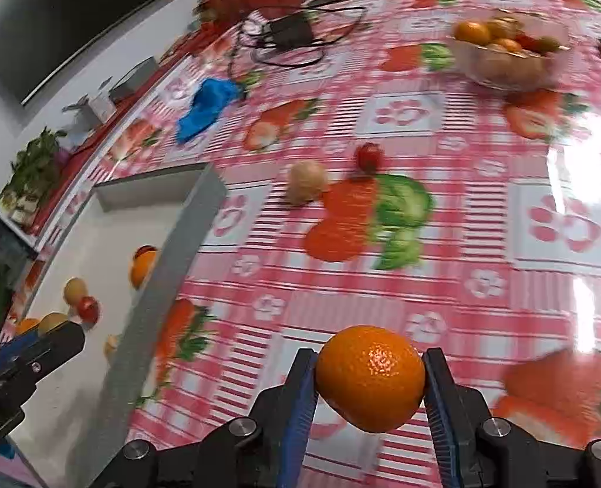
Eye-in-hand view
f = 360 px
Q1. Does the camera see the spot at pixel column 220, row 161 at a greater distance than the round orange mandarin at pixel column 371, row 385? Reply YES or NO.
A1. YES

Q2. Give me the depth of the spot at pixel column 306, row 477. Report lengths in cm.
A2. roughly 15.1 cm

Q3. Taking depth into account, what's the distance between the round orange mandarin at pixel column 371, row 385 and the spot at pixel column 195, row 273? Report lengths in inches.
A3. roughly 8.0 in

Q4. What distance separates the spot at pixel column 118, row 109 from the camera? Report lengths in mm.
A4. roughly 1718 mm

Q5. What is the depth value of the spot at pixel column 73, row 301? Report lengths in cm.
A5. roughly 29.5 cm

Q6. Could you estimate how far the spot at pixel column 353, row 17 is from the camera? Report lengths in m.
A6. roughly 0.524 m

